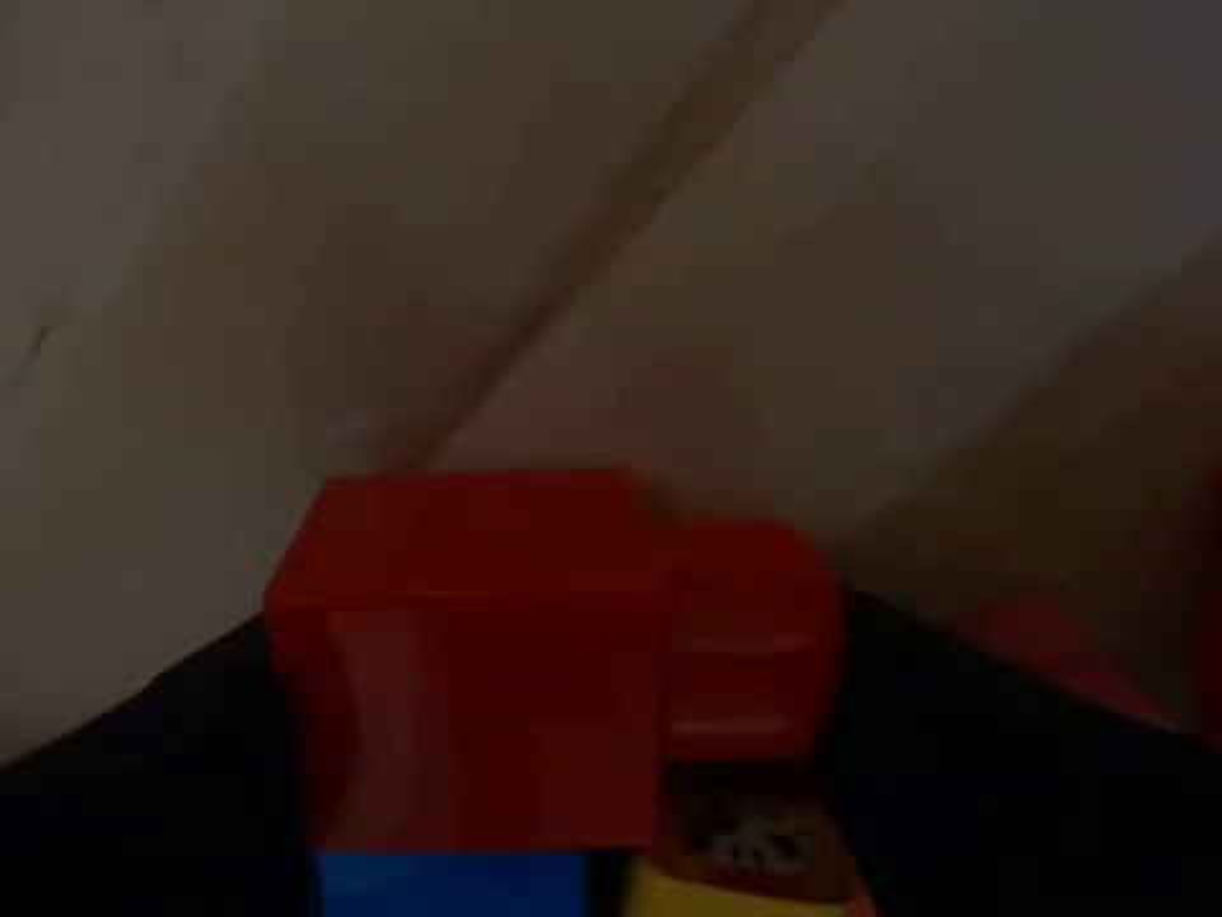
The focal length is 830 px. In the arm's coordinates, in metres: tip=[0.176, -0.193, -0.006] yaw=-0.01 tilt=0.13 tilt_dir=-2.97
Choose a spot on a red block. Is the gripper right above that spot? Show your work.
Red block: pixel (477, 655)
Going straight down, the gripper lands at: (571, 610)
Gap right in the picture ≈ -0.007 m
Gap up in the picture ≈ 0.013 m (measured parallel to the ground, though from here the point appears below the landing spot)
Picture right, in the arm's axes = (cos(yaw), sin(yaw)) = (cos(-0.01), sin(-0.01)) = (1.000, -0.010)
Picture up, in the arm's axes = (-sin(yaw), cos(yaw)) = (0.010, 1.000)
Move = gap right × picture right + gap up × picture up = -0.007 × (1.000, -0.010) + 0.013 × (0.010, 1.000) = (-0.007, 0.013) m
Goal = tip + move = (0.176, -0.193) + (-0.007, 0.013) = (0.169, -0.180) m
Distance to move = √((-0.007)² + 0.013²) = 0.015 m
Lined up (within 0.02 m)? 0.015 < 0.02, so yes
